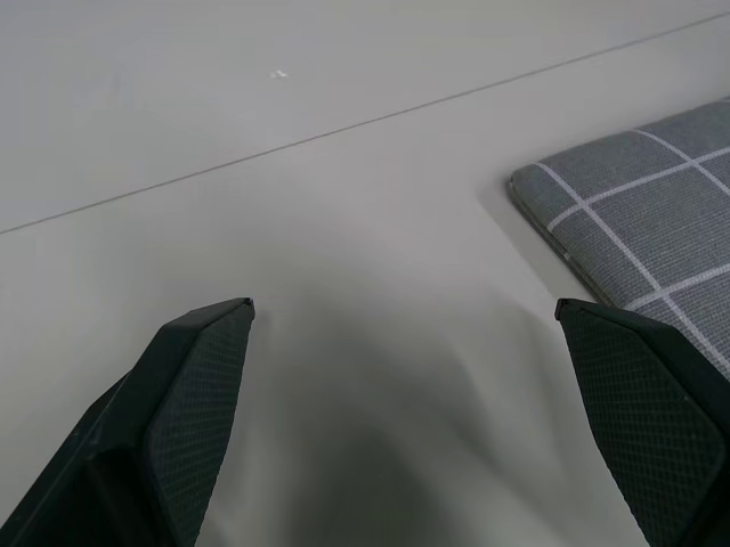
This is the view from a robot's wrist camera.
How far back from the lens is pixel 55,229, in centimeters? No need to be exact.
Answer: Estimated at 14 centimeters.
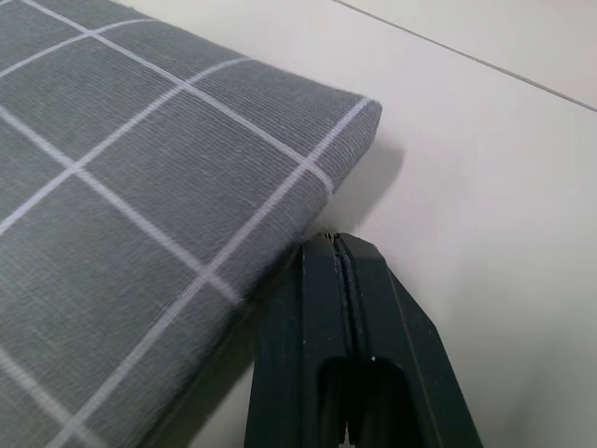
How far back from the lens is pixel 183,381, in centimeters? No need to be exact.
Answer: Estimated at 7 centimeters.
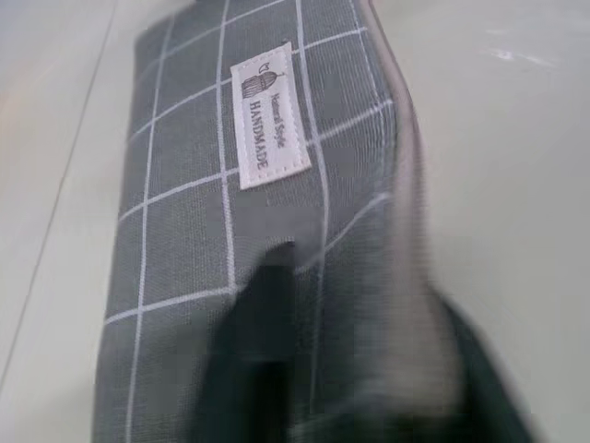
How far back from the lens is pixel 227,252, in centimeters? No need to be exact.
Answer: Estimated at 12 centimeters.
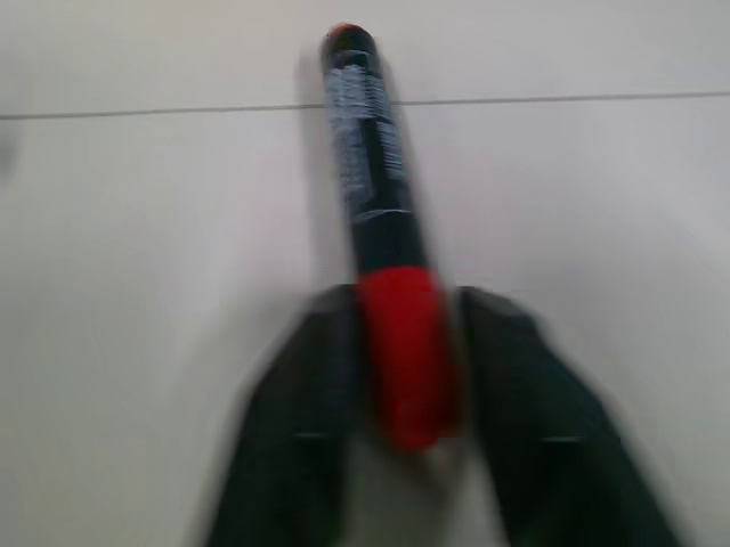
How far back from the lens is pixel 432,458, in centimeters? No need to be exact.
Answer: Estimated at 9 centimeters.
